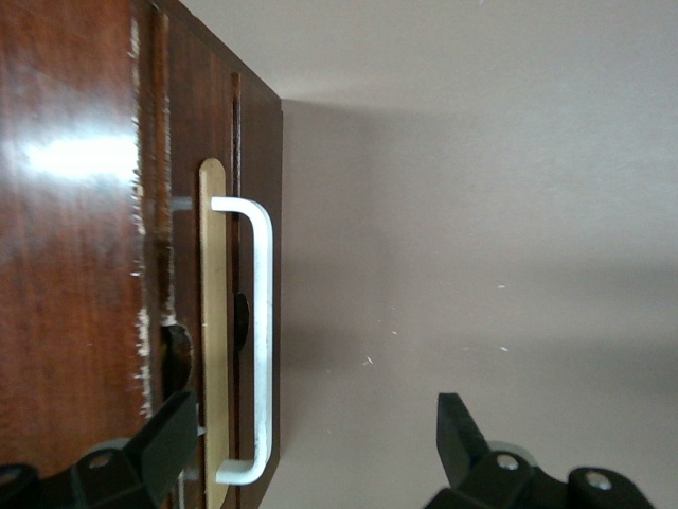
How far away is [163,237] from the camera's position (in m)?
0.185

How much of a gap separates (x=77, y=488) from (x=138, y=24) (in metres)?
0.163

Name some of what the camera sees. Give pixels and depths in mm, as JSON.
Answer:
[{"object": "drawer", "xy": [212, 319], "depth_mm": 228}]

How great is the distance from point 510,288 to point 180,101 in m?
0.294

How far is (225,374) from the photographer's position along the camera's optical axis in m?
0.246

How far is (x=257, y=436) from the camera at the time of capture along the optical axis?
0.235m

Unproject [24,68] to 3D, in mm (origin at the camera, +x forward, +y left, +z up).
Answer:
(167, 130, 78)

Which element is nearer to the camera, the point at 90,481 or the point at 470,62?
the point at 90,481

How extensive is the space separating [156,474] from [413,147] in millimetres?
306

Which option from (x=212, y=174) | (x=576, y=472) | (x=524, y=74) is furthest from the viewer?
(x=524, y=74)

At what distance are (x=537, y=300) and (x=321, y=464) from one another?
0.256m

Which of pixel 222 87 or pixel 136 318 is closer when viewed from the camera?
pixel 136 318

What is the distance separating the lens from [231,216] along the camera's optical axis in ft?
0.803

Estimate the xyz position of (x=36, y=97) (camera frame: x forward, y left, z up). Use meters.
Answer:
(0.168, 0.126, 0.067)

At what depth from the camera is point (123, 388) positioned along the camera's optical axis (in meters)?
0.179

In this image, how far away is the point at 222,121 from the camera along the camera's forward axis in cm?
23.6

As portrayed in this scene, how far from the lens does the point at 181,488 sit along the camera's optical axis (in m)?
0.205

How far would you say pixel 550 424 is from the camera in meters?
0.365
